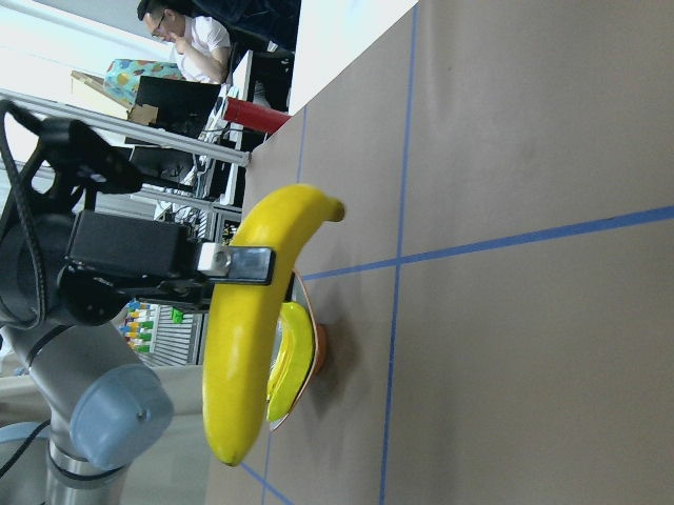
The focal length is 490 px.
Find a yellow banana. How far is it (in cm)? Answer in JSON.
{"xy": [293, 367], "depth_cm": 76.4}
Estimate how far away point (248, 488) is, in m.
1.04
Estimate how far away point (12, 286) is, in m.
0.34
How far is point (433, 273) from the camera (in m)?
0.61
